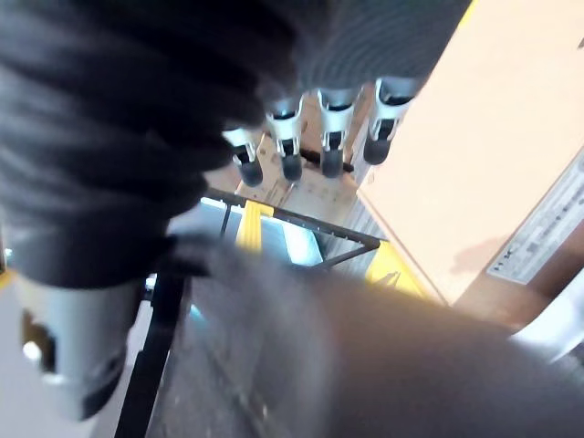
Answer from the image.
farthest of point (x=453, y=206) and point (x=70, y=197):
Point (x=453, y=206)
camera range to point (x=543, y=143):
24.6 centimeters
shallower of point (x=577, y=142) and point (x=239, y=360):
Point (x=239, y=360)
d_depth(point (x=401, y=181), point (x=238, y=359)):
29.7 centimeters
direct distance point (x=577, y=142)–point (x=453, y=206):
12.2 centimeters
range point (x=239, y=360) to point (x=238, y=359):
0.2 centimeters
